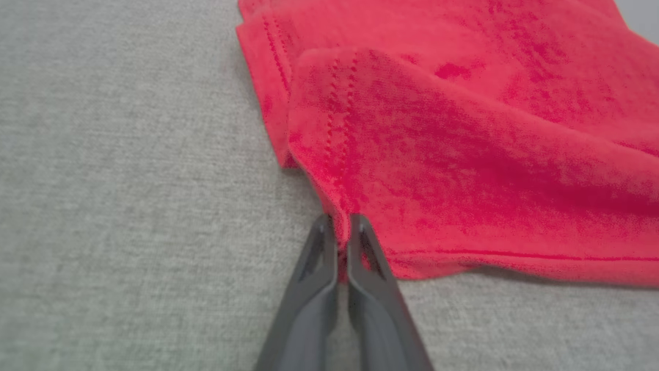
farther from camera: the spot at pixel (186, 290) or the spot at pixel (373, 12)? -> The spot at pixel (373, 12) is the more distant one.
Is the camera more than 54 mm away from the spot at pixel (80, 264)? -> Yes
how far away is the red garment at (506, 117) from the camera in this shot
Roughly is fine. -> 105 mm.
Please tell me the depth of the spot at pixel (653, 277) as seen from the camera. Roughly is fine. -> Roughly 102 mm from the viewpoint.
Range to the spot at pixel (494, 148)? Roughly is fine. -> Its depth is about 105 mm.
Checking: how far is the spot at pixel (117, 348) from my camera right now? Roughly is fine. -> Approximately 77 mm.
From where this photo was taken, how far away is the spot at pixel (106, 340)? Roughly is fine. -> I'd estimate 78 mm.
